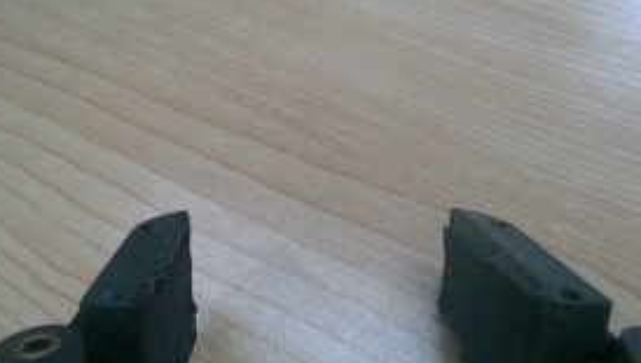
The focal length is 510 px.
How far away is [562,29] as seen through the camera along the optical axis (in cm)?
15.8

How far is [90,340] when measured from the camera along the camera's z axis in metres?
0.062

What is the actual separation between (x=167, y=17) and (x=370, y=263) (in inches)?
4.49

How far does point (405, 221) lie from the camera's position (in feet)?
0.401

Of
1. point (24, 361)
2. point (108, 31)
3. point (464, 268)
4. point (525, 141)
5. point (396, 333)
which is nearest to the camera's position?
point (24, 361)

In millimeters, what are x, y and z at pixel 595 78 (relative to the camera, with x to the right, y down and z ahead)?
(74, -27, 146)

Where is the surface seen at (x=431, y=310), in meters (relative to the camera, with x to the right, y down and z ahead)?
(0.023, 0.028, 0.109)

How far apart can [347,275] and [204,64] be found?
8.4 centimetres

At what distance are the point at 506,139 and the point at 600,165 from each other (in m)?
0.022

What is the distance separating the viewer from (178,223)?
8.6cm

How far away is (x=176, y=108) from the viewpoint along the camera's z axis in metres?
0.149

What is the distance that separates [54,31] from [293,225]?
0.119 meters

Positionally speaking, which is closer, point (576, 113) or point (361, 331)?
point (361, 331)

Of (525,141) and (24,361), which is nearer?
(24,361)

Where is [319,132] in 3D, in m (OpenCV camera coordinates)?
(-0.001, -0.013, 0.140)

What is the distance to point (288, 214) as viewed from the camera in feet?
0.411

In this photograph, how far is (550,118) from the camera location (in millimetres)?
139

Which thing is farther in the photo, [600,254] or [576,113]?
[576,113]

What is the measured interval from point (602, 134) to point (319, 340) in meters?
0.088

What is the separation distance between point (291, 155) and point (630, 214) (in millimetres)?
81

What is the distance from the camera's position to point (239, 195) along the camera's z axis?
0.129 m

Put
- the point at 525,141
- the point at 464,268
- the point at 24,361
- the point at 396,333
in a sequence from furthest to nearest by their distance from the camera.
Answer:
the point at 525,141 → the point at 396,333 → the point at 464,268 → the point at 24,361

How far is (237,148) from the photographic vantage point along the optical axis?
0.454 ft
